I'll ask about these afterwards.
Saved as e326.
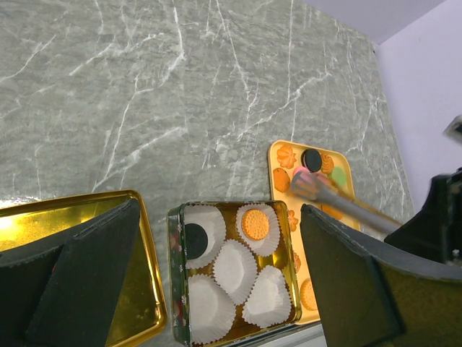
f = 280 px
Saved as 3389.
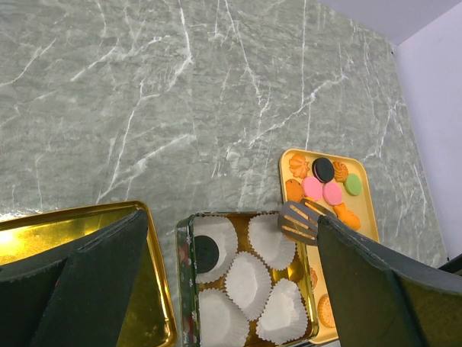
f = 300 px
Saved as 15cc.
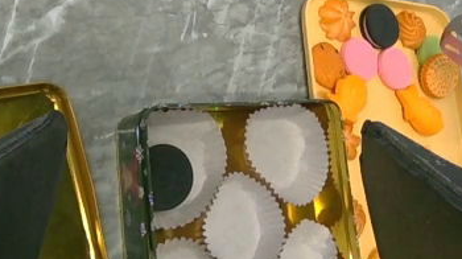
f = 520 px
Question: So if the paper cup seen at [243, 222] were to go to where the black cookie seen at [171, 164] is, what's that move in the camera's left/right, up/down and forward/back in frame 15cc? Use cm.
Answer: left by 5.2 cm, up by 4.7 cm, back by 1.6 cm

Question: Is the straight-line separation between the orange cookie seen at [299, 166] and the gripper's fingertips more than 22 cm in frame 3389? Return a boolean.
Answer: true

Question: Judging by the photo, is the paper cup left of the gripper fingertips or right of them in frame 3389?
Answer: right

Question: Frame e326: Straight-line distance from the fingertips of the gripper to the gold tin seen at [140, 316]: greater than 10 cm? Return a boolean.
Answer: true

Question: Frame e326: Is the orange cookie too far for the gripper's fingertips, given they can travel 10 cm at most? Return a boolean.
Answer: true

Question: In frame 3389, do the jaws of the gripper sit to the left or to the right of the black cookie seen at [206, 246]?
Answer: right

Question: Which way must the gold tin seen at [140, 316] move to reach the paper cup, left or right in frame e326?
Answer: right

